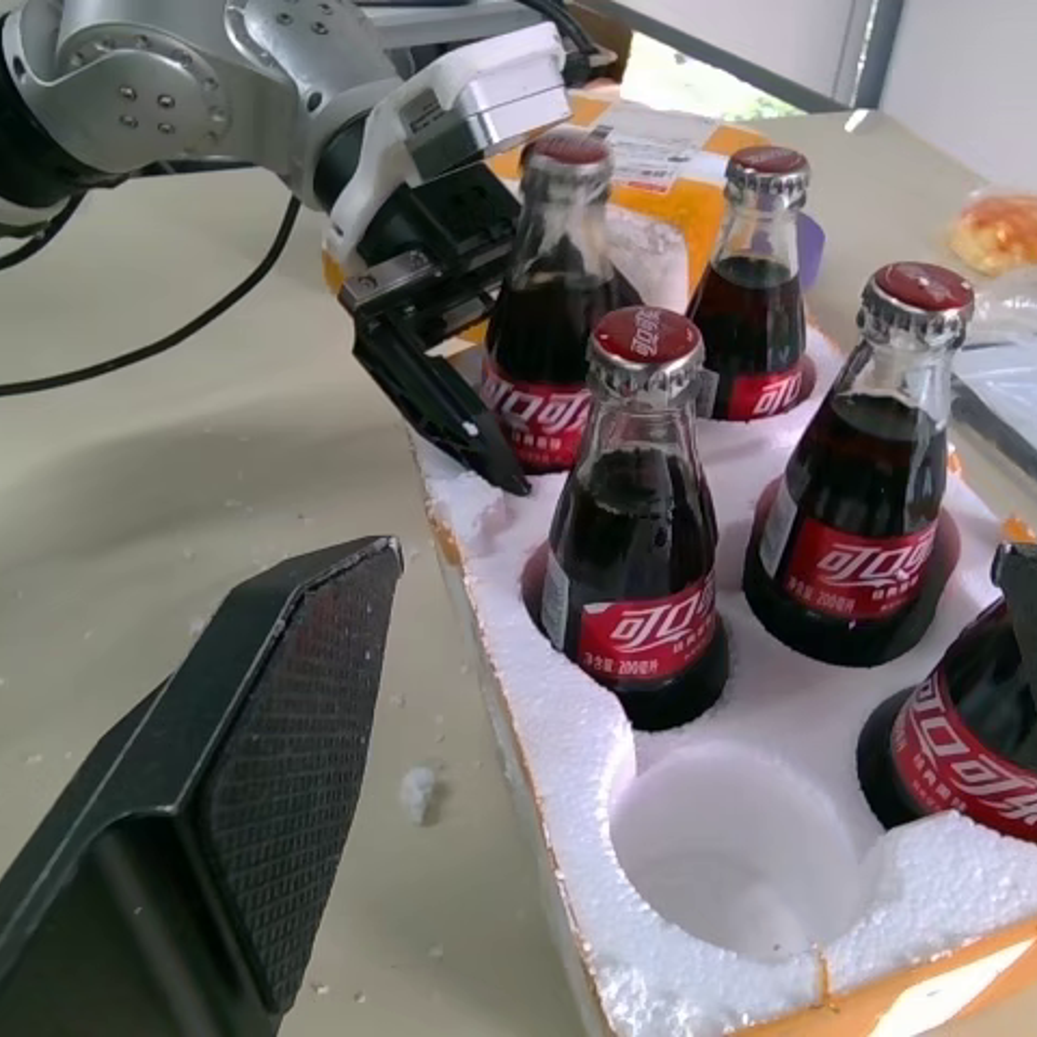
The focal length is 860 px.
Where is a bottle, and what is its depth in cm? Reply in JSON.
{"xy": [843, 541], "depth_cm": 25.2}
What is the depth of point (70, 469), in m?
0.443
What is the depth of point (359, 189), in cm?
28.7
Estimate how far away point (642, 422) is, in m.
0.211
